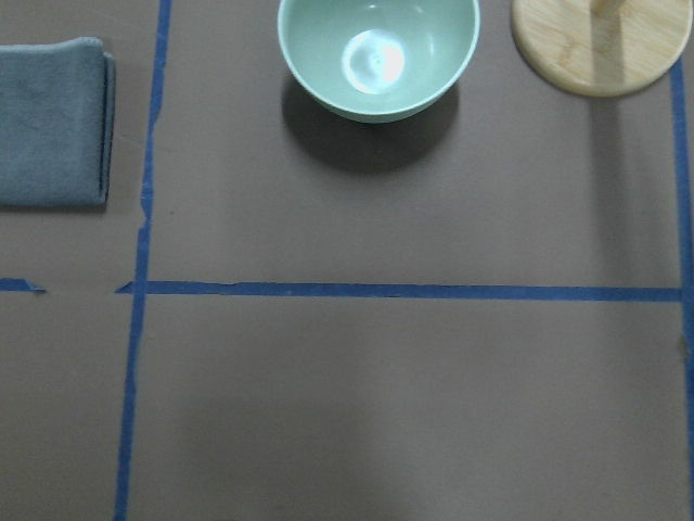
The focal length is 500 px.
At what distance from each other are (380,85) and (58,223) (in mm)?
270

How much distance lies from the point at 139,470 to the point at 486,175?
1.097 ft

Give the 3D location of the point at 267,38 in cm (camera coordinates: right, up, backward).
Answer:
(-6.4, 17.5, -39.9)

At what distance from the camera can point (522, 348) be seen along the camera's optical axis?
360 millimetres

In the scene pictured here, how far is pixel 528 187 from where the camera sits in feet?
1.226

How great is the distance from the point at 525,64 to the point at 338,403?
11.49 inches

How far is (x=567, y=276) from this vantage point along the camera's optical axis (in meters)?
0.365

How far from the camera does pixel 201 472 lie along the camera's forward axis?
361mm

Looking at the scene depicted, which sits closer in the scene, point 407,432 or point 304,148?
point 407,432

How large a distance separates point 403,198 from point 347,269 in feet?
0.225

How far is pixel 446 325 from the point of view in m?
0.365

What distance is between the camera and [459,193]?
0.376 meters

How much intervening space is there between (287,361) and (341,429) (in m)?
0.061

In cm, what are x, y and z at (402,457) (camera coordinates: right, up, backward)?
(3.9, -14.1, -35.5)

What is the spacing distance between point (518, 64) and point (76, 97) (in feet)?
1.119

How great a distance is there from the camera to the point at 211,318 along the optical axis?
0.374 m

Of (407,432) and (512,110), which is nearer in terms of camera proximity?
(407,432)

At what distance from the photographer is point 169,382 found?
36.9 centimetres

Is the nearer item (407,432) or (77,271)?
(407,432)

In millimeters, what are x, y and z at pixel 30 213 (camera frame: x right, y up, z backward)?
(-247, 35, -390)

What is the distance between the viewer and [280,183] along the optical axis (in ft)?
1.257
